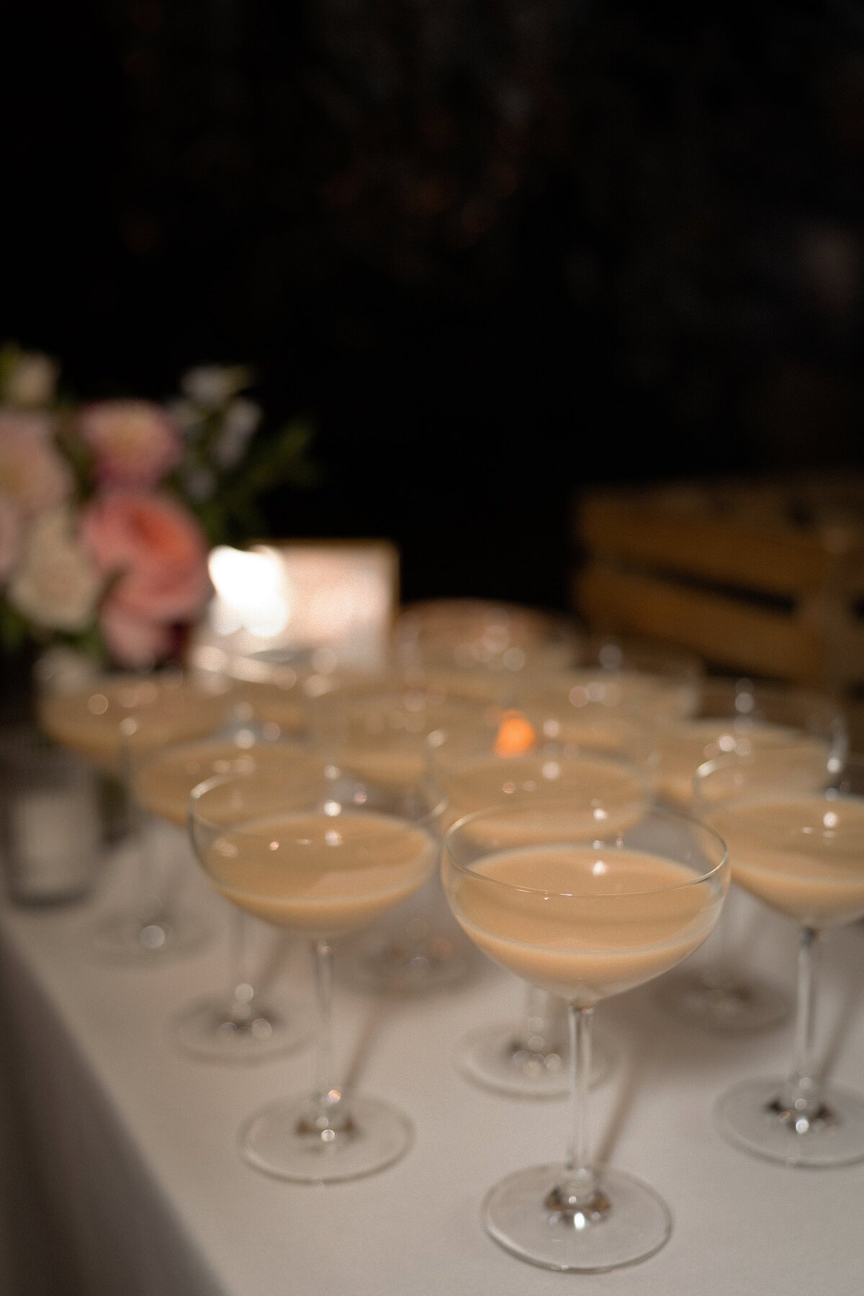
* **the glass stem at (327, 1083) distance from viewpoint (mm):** 781
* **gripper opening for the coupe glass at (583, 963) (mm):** 83
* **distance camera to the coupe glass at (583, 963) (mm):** 674
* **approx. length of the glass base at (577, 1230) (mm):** 66
